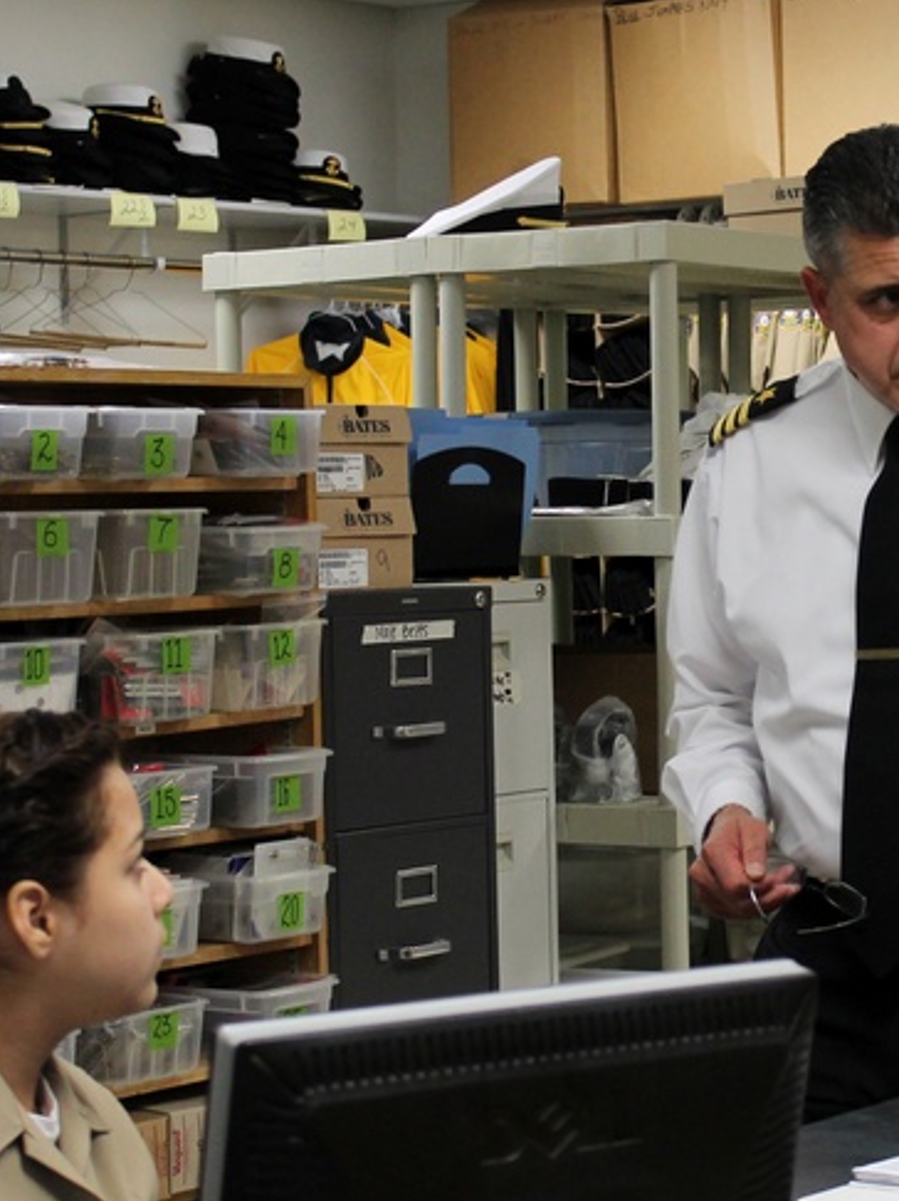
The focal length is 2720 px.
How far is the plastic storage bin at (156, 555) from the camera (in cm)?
421.9
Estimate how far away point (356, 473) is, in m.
4.672
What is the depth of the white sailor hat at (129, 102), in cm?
741.0
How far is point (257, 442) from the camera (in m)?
4.410
